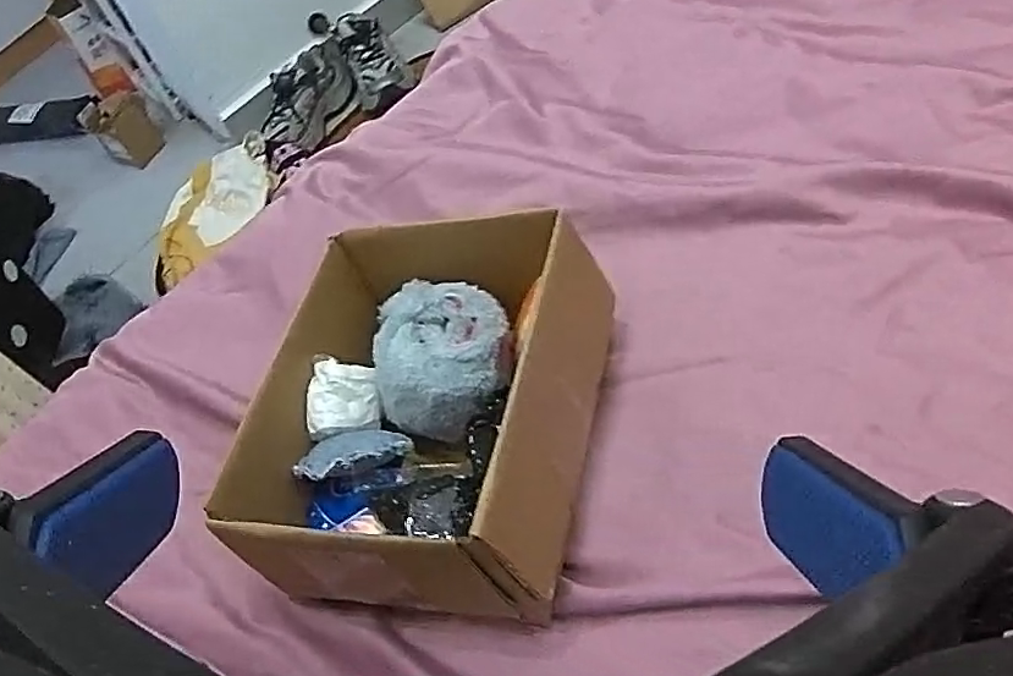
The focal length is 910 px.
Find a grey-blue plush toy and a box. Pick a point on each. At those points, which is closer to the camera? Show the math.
Grey-blue plush toy: pixel (444, 356), depth ≈ 46.0 cm
Box: pixel (505, 566), depth ≈ 36.2 cm
Compare the depths: 36.2 < 46.0
Closer: box
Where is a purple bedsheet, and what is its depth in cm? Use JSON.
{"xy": [953, 196], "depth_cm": 46.4}
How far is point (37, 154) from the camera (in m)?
1.973
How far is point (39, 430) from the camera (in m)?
0.634
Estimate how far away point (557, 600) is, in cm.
40.0
